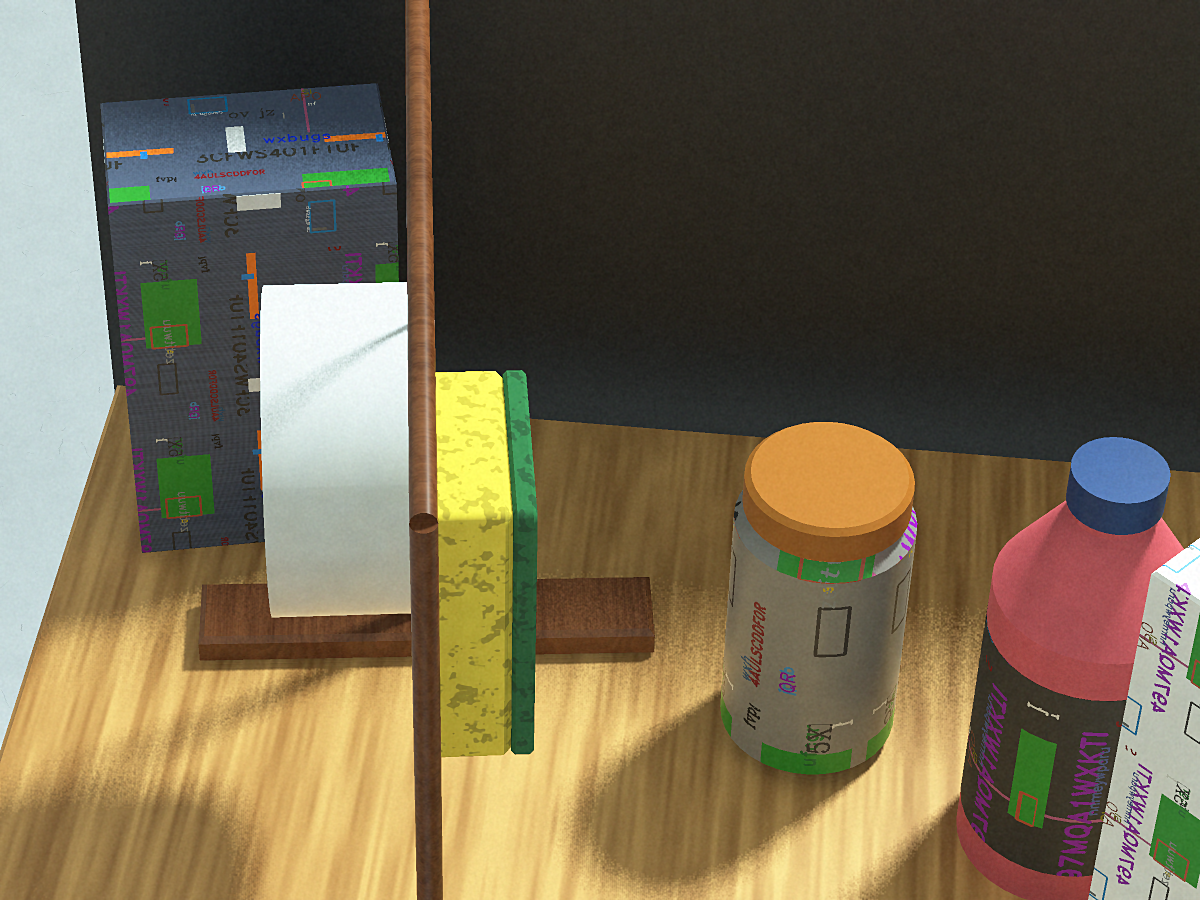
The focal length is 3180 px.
real distance the bottle at pixel <1061, 673> to the jar at pixel <818, 597>: 88 mm
nearer item, the bottle at pixel <1061, 673> vs the spot at <725, 97>: The bottle at pixel <1061, 673>
camera-to-box at pixel <207, 265> distance: 1078 mm
